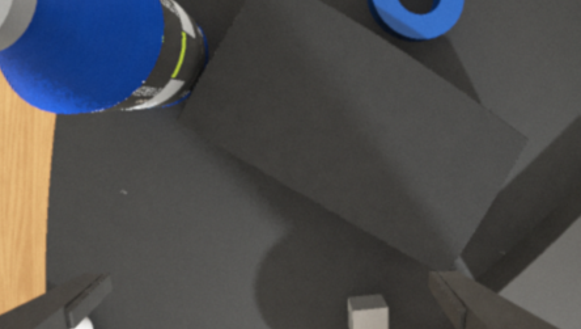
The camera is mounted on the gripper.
Seen from the camera, which is farther off, the box at x=352, y=123 or the block at x=368, y=317? -> The block.
Please report how much more distance separates the camera from the spot at pixel x=105, y=299 than from the bottle at x=70, y=26. Roughly is fine. -> About 21 centimetres.
Compute the depth of the spot at pixel x=139, y=34 in camera coordinates. Roughly is fine. -> About 17 centimetres.
Is the distance from the camera to the spot at pixel x=291, y=274 greater than the distance to the spot at pixel x=49, y=1? Write 1 for yes and 0 for no. -> 1
